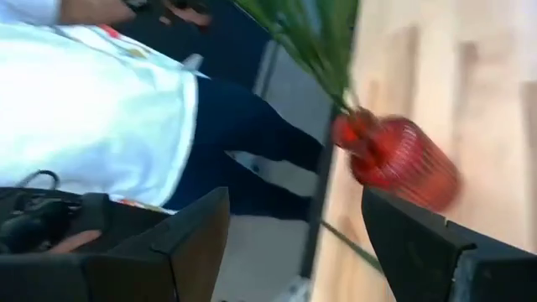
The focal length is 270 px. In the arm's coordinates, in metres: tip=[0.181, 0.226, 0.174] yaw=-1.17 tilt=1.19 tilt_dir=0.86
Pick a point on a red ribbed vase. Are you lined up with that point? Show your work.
Red ribbed vase: pixel (394, 155)
Spot straight below the gripper: (462, 271)
Error right in the picture ≈ 0.012 m (as if seen from straight overhead; perspective puts the point's pixel left of the landing spot)
Error up in the picture ≈ 0.056 m
Picture right, in the arm's axes = (cos(yaw), sin(yaw)) = (cos(-1.17), sin(-1.17)) = (0.390, -0.921)
Picture up, in the arm's axes = (-sin(yaw), cos(yaw)) = (0.921, 0.390)
Move = error right × picture right + error up × picture up = 0.012 × (0.390, -0.921) + 0.056 × (0.921, 0.390) = (0.056, 0.011) m
New position = tip + move = (0.181, 0.226) + (0.056, 0.011) = (0.237, 0.237) m
Length of the move = √(0.056² + 0.011²) = 0.057 m
Lined up (within 0.02 m)? 0.057 ≥ 0.02, so no
